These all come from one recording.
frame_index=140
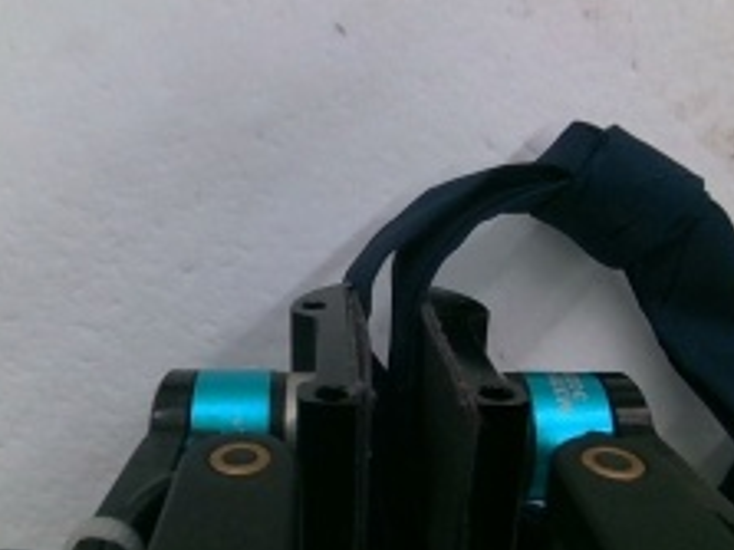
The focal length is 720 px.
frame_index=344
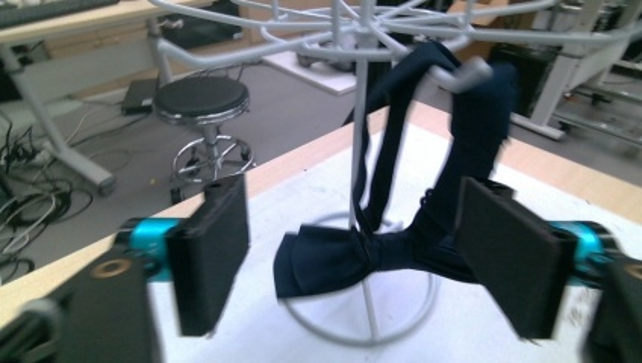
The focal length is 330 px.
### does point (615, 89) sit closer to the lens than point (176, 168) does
no

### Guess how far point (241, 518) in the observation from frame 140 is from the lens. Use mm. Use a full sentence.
Measured from the camera, point (241, 518) in the observation from frame 140 is 61mm away.

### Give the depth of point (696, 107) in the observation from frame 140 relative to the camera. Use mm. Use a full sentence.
The camera is separated from point (696, 107) in the observation from frame 140 by 140mm.

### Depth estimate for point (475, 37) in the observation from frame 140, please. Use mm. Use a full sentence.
The estimated depth of point (475, 37) in the observation from frame 140 from the camera is 138mm.

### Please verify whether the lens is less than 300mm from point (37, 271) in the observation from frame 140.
yes

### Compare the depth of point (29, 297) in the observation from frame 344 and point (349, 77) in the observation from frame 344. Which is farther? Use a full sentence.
Of point (29, 297) in the observation from frame 344 and point (349, 77) in the observation from frame 344, the camera is farther from point (349, 77) in the observation from frame 344.

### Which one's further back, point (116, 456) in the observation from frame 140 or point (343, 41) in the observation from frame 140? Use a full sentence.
Of the pair point (116, 456) in the observation from frame 140 and point (343, 41) in the observation from frame 140, the one farther out is point (343, 41) in the observation from frame 140.

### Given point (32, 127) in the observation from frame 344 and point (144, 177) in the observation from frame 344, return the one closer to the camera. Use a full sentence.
Checking point (32, 127) in the observation from frame 344 against point (144, 177) in the observation from frame 344, the one with less depth is point (144, 177) in the observation from frame 344.

